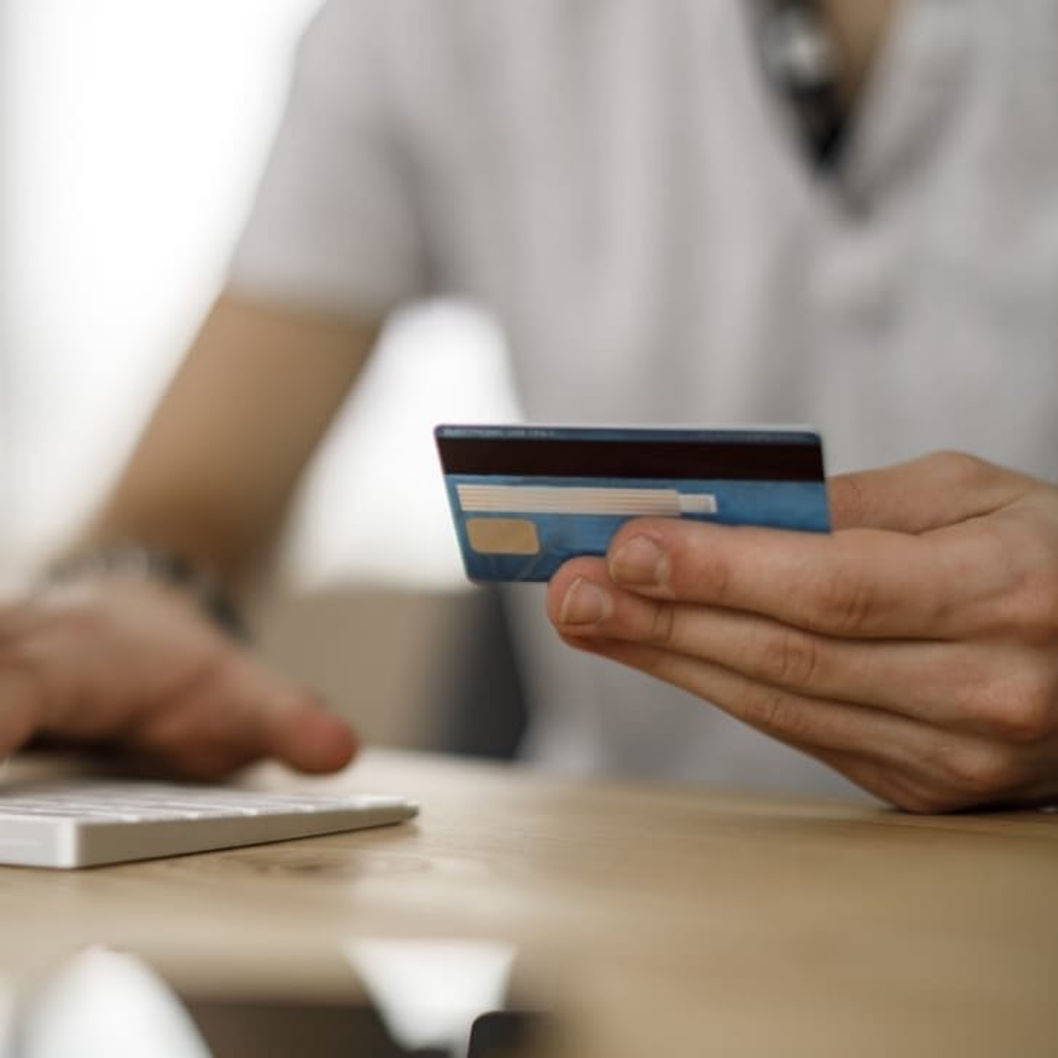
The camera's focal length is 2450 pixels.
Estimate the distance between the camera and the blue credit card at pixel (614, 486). Approximately 52.9 centimetres.
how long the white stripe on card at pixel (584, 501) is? Approximately 5.6 centimetres.
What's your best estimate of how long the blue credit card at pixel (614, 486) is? Approximately 8.1 centimetres.
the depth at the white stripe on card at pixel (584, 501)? Approximately 53.4 centimetres.
